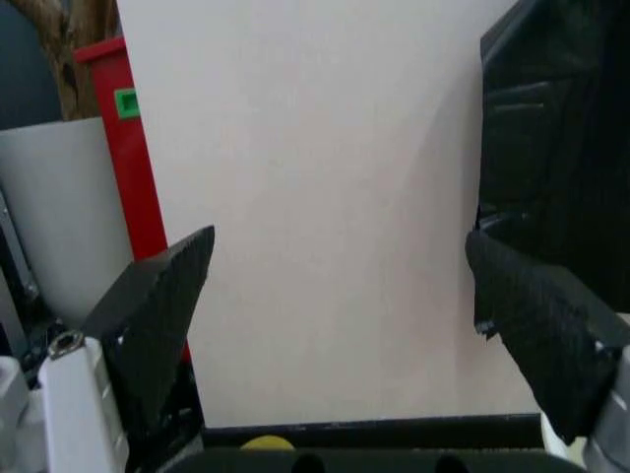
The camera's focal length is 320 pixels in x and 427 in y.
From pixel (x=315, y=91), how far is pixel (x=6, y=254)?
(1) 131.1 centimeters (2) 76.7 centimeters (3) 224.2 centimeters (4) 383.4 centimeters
(2)

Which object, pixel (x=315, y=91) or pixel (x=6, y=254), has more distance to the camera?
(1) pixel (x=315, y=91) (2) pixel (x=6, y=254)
(2)

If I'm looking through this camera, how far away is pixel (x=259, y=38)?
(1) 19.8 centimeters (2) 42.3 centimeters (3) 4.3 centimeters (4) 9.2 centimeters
(2)

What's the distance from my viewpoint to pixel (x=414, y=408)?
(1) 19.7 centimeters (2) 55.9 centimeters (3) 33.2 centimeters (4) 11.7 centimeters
(2)

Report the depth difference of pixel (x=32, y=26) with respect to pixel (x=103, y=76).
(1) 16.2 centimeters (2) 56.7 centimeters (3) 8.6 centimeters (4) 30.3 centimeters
(1)

